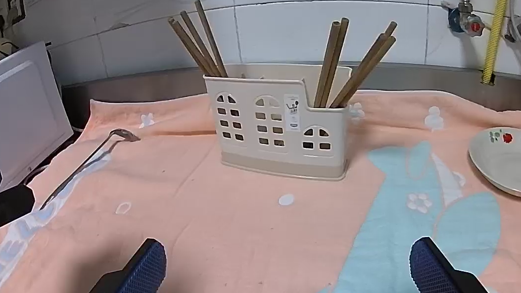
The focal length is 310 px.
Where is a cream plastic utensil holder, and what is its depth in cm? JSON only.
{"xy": [268, 128], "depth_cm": 40.2}
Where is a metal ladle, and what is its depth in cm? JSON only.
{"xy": [122, 133], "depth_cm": 52.3}
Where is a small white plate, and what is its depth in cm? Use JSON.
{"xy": [515, 160], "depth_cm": 39.6}
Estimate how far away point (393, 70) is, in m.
0.472
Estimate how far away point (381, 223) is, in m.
0.342
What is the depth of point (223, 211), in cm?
37.9
